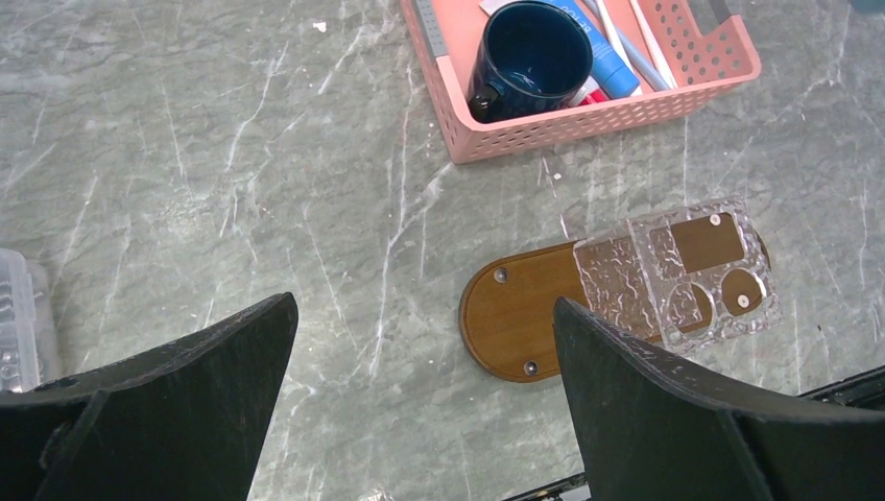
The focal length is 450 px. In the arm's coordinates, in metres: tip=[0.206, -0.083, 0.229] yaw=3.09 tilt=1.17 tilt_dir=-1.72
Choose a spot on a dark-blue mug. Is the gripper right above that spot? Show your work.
Dark-blue mug: pixel (535, 52)
Where the gripper would land: (371, 347)
Error right in the picture ≈ 0.128 m
Error up in the picture ≈ 0.256 m
Picture right, in the arm's axes = (cos(yaw), sin(yaw)) = (cos(3.09), sin(3.09)) = (-0.999, 0.052)
Picture up, in the arm's axes = (-sin(yaw), cos(yaw)) = (-0.052, -0.999)
Move = error right × picture right + error up × picture up = 0.128 × (-0.999, 0.052) + 0.256 × (-0.052, -0.999) = (-0.141, -0.249) m
Goal = tip + move = (0.206, -0.083) + (-0.141, -0.249) = (0.065, -0.332) m
Length of the move = √((-0.141)² + (-0.249)²) = 0.286 m
Lined up (within 0.02 m)? 0.286 ≥ 0.02, so no
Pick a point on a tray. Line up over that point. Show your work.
Tray: pixel (714, 57)
Where the gripper would land: (371, 347)
Error right in the picture ≈ 0.308 m
Error up in the picture ≈ 0.275 m
Picture right, in the arm's axes = (cos(yaw), sin(yaw)) = (cos(3.09), sin(3.09)) = (-0.999, 0.052)
Picture up, in the arm's axes = (-sin(yaw), cos(yaw)) = (-0.052, -0.999)
Move = error right × picture right + error up × picture up = 0.308 × (-0.999, 0.052) + 0.275 × (-0.052, -0.999) = (-0.322, -0.259) m
Goal = tip + move = (0.206, -0.083) + (-0.322, -0.259) = (-0.116, -0.342) m
Length of the move = √((-0.322)² + (-0.259)²) = 0.413 m
Lined up before the move (within 0.02 m)? 0.413 ≥ 0.02, so no
